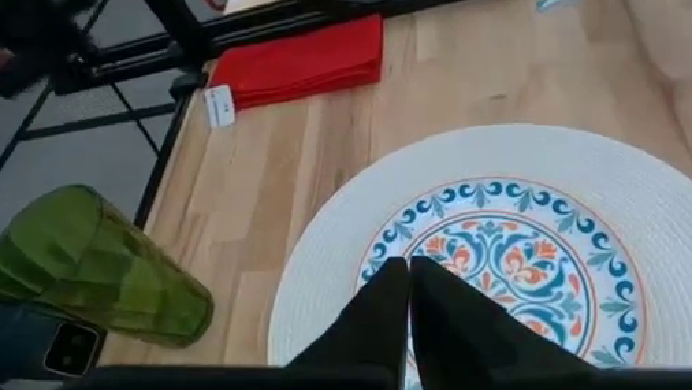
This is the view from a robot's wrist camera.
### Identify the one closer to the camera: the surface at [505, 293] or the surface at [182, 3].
surface at [505, 293]

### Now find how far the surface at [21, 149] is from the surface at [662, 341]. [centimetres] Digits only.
266

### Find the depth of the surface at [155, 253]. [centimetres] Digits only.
35

